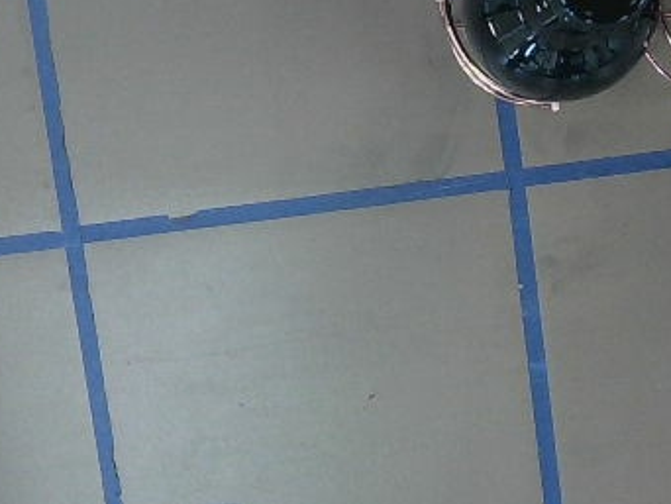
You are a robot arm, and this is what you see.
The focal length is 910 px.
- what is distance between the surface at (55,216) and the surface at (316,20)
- Measured in 3D, the distance from the surface at (55,216) to the surface at (316,20) is 18.0 centimetres.
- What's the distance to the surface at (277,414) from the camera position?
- The surface at (277,414) lies at roughly 52.0 centimetres from the camera.
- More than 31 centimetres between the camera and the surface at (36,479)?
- yes
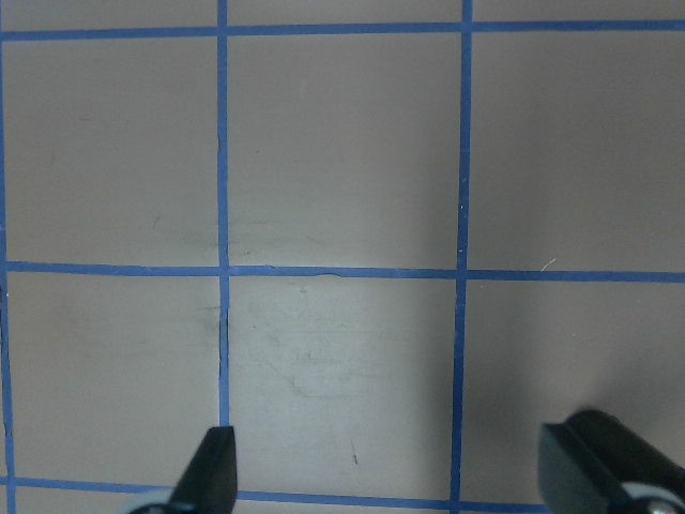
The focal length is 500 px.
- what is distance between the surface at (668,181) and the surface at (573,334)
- Measured in 3D, the distance from the surface at (668,181) to the surface at (573,334) is 17.2 centimetres.
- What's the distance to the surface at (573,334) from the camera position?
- The surface at (573,334) lies at roughly 48.8 centimetres from the camera.
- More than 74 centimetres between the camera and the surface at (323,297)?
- no
